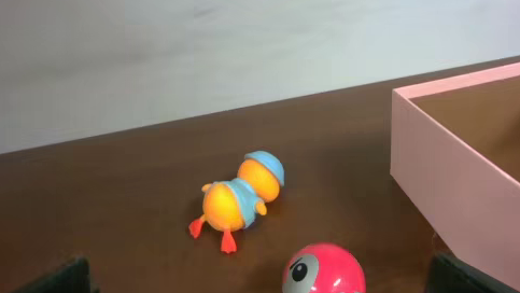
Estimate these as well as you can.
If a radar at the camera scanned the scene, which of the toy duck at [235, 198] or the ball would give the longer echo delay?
The toy duck
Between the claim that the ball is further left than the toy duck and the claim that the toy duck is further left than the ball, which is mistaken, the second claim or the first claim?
The first claim
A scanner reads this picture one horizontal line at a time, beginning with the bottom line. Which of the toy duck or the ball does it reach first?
The ball
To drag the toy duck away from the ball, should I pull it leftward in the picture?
Yes
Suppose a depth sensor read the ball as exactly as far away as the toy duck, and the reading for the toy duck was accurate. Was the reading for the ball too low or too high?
Too high
